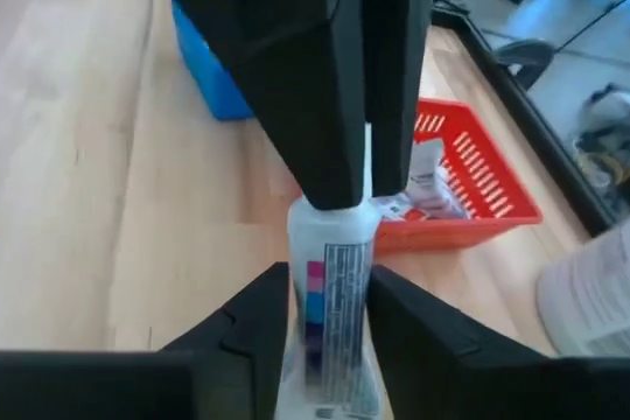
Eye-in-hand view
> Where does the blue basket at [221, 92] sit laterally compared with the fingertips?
left by 6.6 centimetres
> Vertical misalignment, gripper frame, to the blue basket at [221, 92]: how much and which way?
up by 4.0 centimetres
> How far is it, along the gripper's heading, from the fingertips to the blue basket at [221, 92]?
18.6 centimetres
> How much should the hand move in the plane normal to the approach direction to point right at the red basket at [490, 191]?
right by 12.8 centimetres, then down by 2.7 centimetres
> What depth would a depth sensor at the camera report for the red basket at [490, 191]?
27.4 centimetres
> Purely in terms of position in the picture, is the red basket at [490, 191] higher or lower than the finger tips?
higher
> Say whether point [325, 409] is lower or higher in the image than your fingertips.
lower
